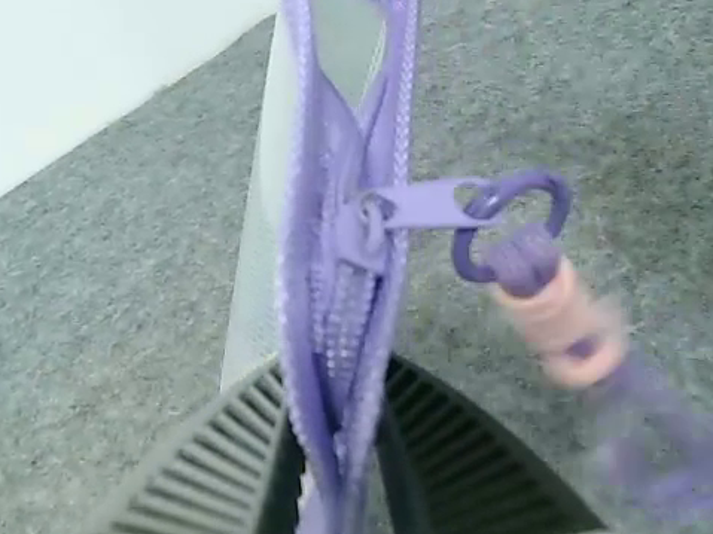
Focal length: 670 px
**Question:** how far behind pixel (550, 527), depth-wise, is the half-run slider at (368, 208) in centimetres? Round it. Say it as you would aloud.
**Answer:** three centimetres

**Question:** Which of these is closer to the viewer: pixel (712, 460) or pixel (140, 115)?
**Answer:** pixel (712, 460)

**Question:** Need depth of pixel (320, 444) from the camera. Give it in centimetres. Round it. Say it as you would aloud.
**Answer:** eleven centimetres

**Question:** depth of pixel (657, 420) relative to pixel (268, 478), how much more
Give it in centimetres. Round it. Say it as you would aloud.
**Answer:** sixteen centimetres

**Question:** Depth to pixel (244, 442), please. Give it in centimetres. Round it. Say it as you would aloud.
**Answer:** ten centimetres

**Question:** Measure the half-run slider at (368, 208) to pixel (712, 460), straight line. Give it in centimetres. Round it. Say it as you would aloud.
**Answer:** twenty centimetres

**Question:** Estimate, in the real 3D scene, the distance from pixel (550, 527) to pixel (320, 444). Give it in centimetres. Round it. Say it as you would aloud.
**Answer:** four centimetres

